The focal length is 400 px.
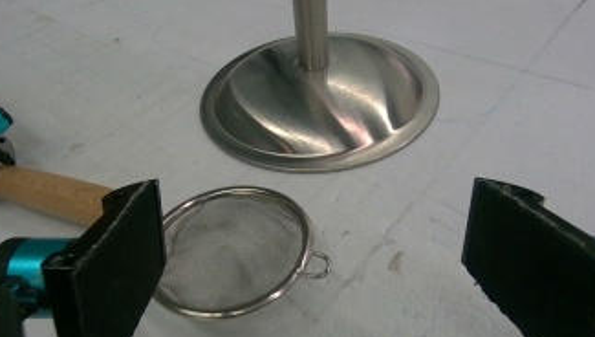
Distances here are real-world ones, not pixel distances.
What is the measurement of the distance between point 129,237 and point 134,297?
12mm

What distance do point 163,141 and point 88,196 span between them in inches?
2.61

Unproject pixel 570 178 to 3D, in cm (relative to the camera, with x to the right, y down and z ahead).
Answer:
(12.2, 0.5, 18.5)

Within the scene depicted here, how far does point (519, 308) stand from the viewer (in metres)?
0.085

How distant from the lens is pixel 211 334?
14.5cm

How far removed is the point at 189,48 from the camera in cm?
31.8

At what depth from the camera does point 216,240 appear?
0.580ft

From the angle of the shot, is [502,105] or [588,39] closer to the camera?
[502,105]

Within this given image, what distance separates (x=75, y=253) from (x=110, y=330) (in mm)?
16

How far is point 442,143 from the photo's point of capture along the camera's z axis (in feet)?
0.687

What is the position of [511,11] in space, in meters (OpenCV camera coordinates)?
(0.155, -0.113, 0.303)

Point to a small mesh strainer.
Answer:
(238, 246)

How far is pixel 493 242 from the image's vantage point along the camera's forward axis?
0.304 ft

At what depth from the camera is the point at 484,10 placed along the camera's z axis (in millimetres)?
310

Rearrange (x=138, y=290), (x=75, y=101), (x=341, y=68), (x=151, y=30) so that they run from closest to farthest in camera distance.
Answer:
(x=138, y=290)
(x=341, y=68)
(x=75, y=101)
(x=151, y=30)

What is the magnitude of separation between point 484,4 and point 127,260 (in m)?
0.329

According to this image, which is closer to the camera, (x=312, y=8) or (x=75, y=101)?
(x=312, y=8)

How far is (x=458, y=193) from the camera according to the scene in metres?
0.185
